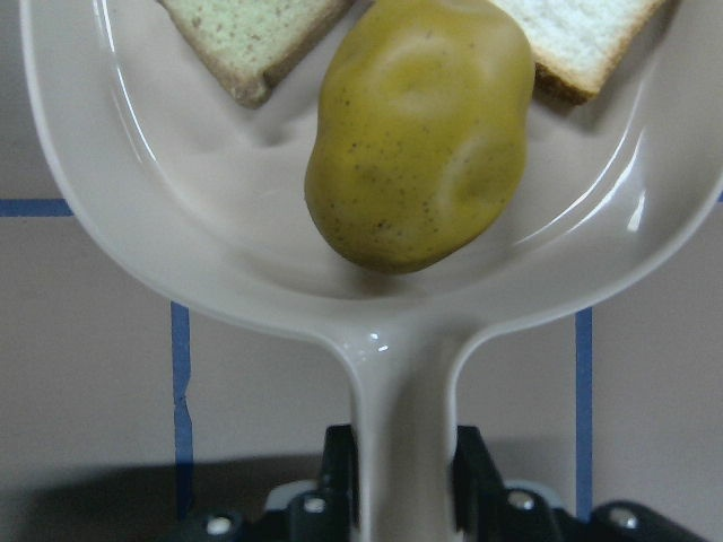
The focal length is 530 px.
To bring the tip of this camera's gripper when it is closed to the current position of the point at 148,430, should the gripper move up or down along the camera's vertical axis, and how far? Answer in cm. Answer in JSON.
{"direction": "down", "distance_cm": 3.6}

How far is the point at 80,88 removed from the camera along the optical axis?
194 millimetres

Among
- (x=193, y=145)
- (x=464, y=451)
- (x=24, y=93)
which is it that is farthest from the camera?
(x=24, y=93)

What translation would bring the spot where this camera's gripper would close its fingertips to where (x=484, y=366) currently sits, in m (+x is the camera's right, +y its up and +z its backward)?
(0.060, 0.000, -0.156)

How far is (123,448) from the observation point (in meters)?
0.308

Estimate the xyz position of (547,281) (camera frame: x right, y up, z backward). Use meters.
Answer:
(0.067, -0.004, -0.192)

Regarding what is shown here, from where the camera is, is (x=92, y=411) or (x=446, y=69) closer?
(x=446, y=69)

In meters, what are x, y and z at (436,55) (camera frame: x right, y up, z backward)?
(0.023, 0.067, -0.164)

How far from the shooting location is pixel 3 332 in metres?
0.304

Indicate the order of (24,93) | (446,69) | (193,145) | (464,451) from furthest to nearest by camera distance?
1. (24,93)
2. (193,145)
3. (446,69)
4. (464,451)

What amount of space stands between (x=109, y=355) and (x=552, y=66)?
0.277 meters

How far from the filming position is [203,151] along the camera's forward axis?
0.222m

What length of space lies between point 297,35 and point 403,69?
64 mm

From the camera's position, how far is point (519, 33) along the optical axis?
181 mm

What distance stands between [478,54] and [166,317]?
228 mm

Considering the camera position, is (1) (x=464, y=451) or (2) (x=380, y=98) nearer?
(1) (x=464, y=451)

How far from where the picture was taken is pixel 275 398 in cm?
31.0

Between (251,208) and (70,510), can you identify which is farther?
(70,510)

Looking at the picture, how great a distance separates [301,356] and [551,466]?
0.166m

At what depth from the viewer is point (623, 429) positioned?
31.9 centimetres

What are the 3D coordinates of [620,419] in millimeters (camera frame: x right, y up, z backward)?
(156, -90, -319)

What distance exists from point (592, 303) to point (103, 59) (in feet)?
0.681

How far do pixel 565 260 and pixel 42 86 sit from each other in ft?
0.644

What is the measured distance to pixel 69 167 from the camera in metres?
0.174

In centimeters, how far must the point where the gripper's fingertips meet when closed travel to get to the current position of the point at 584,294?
7.9

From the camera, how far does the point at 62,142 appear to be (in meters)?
0.176

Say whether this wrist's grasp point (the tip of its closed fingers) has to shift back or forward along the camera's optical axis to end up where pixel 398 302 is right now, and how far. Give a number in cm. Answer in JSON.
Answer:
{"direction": "forward", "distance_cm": 3.6}
